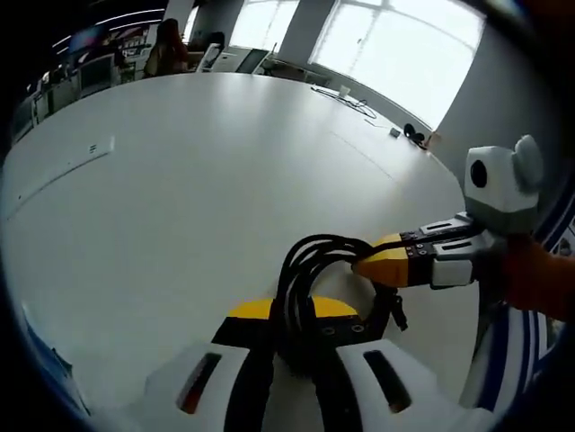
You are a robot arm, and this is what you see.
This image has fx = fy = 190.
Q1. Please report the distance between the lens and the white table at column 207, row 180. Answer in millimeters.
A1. 190 mm.

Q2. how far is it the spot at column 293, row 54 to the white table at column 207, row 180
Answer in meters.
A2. 2.802 m.

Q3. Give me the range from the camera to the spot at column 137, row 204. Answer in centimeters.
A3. 13.8 cm.

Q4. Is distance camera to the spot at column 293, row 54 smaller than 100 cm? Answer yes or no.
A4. No.

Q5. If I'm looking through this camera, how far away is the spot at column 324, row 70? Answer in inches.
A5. 71.0 in.

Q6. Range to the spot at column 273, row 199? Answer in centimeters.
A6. 20.3 cm.

